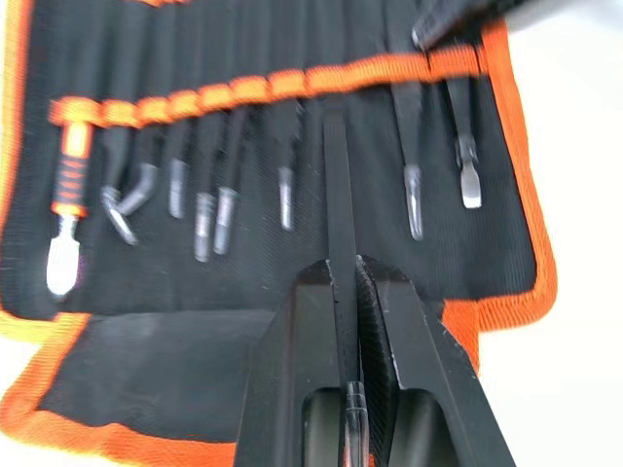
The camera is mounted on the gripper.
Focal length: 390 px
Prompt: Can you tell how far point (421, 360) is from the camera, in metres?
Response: 0.06

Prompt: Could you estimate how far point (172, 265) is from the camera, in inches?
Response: 6

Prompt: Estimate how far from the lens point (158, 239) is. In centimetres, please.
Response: 15

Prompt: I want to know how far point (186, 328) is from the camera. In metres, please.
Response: 0.14

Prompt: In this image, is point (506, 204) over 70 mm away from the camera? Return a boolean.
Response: True

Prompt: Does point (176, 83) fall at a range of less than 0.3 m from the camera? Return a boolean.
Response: True

